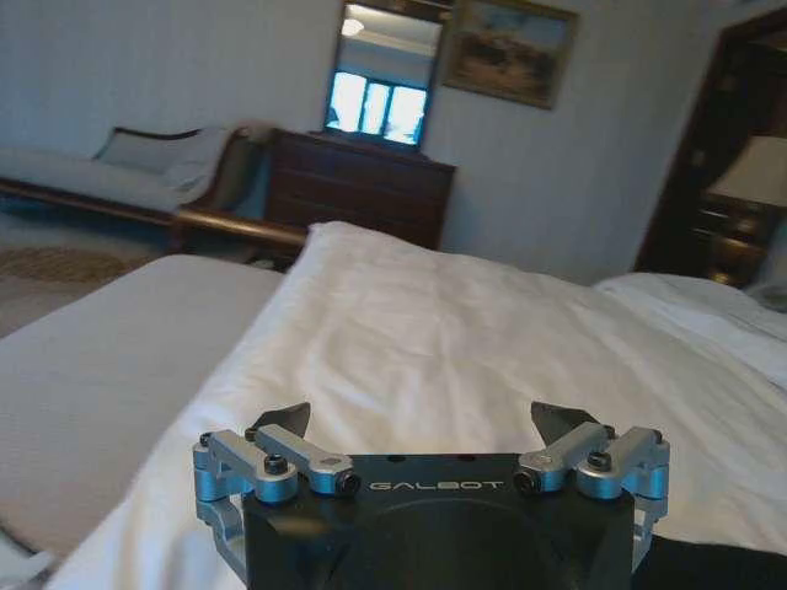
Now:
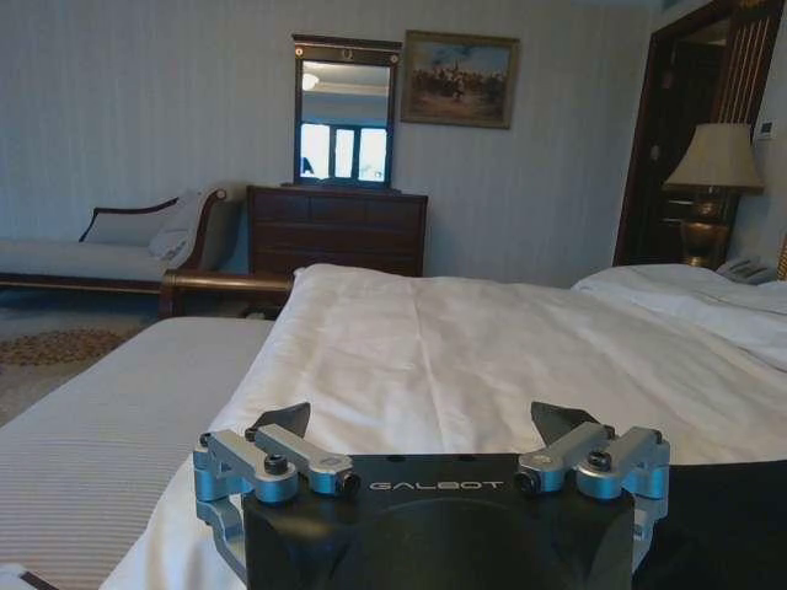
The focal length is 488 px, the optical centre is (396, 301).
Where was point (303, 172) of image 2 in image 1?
[329, 122]
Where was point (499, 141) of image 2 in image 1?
[539, 121]
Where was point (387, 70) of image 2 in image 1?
[436, 27]
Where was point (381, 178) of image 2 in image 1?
[410, 141]
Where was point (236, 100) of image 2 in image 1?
[273, 35]
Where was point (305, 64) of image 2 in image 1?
[350, 7]
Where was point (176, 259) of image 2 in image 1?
[191, 193]
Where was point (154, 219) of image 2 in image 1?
[172, 148]
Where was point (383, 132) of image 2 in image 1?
[420, 93]
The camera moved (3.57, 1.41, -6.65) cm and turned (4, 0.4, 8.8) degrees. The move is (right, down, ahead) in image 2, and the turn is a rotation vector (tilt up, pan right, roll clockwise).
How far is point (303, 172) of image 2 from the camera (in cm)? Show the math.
Same point in image 1: (329, 122)
Lens distortion: small
Without the rotation = (329, 122) rotated by (-4, -0.4, -8.8) degrees = (304, 172)
Shift in x = 304 - 303 = 1 px, too small to triangulate
Estimated depth ~ 345.5 cm
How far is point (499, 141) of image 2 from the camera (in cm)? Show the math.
Same point in image 1: (539, 121)
Lens distortion: small
Without the rotation = (539, 121) rotated by (-4, -0.4, -8.8) degrees = (506, 140)
Shift in x = 506 - 499 = 7 px, too small to triangulate
Estimated depth ~ 352.3 cm
